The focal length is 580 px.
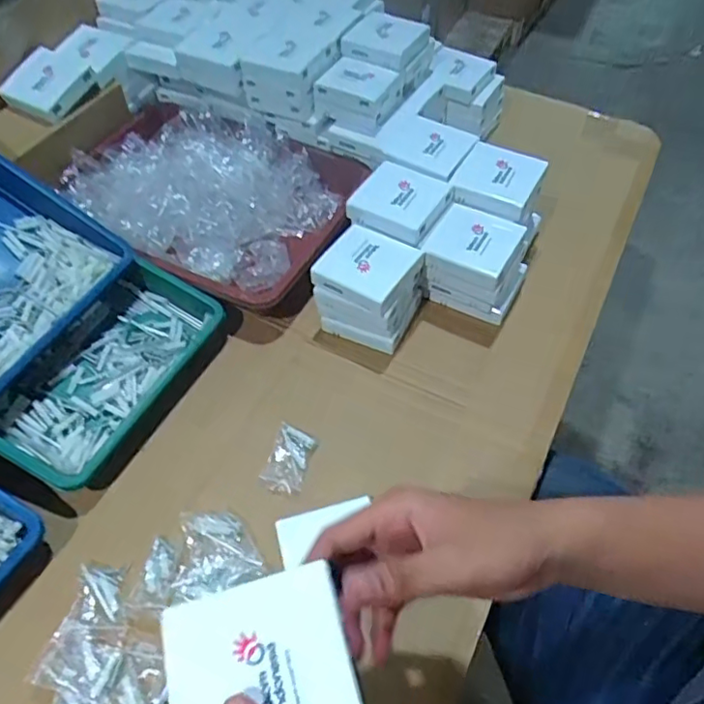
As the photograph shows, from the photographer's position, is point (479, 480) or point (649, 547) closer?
point (649, 547)

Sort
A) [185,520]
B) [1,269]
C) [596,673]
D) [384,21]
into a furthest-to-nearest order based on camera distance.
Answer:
1. [384,21]
2. [1,269]
3. [185,520]
4. [596,673]

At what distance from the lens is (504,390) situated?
0.595 meters

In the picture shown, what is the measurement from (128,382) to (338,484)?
0.233m

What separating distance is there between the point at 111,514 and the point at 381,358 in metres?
0.298

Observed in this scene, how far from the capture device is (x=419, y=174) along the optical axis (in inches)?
24.46

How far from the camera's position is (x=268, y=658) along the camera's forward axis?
0.276 m

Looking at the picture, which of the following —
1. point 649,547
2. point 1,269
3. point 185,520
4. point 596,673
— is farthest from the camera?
point 1,269

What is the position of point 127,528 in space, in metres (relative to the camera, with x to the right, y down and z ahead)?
(-0.199, 0.157, 0.517)

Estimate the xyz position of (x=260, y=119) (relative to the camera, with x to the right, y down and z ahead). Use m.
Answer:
(-0.116, -0.295, 0.740)

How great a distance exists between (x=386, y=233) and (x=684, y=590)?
0.398m

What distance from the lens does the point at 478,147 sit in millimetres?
634

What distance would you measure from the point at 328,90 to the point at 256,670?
617 millimetres

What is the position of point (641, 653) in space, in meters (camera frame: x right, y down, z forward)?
(0.196, 0.204, 0.395)

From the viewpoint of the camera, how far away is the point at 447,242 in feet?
1.931

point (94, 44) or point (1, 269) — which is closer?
point (1, 269)

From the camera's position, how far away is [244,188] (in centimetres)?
69.8

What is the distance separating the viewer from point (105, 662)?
43.7 cm

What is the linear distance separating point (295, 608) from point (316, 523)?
0.215 metres

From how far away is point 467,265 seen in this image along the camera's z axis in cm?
58.4

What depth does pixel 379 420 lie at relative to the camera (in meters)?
0.570

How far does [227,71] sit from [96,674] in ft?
2.065

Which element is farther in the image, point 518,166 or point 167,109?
point 167,109
